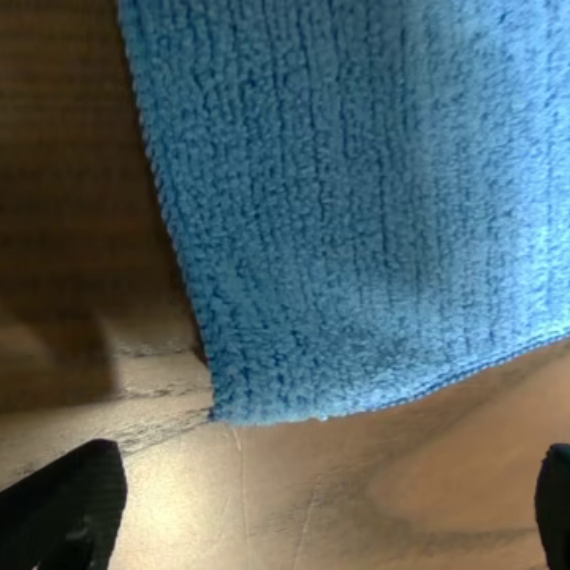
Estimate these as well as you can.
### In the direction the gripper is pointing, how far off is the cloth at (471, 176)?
5.6 centimeters

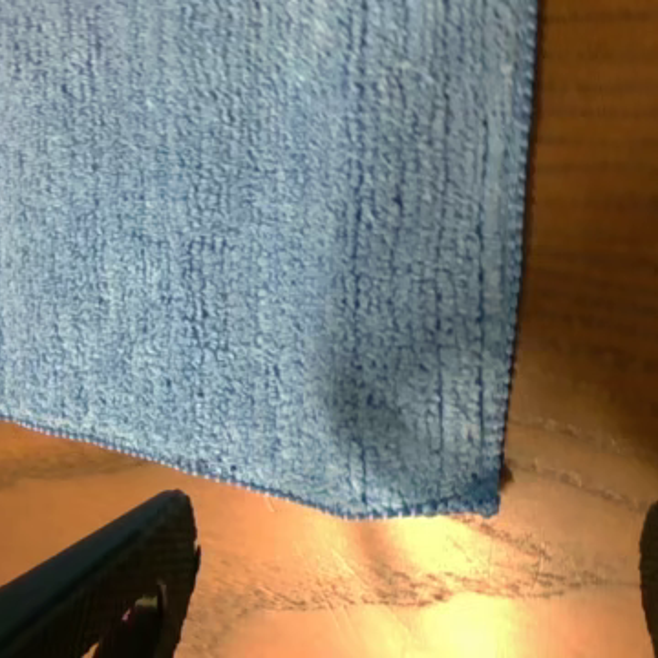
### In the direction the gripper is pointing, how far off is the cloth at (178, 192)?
6.5 centimeters

